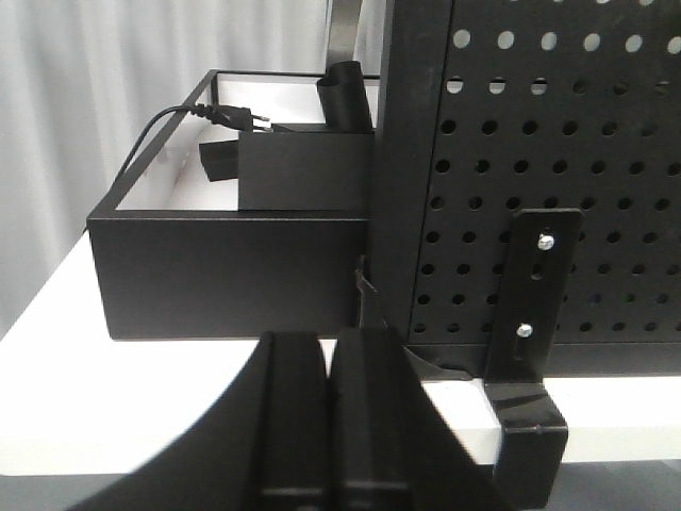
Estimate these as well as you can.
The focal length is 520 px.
Q: How far is the black box at (229, 261) from me, looking through this camera (centimetres)? A rough figure will do. Answer in JSON.
A: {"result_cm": 26}
Q: Locate the black bracket and estimate the distance from the camera (centimetres). Answer in JSON.
A: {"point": [537, 319], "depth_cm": 24}
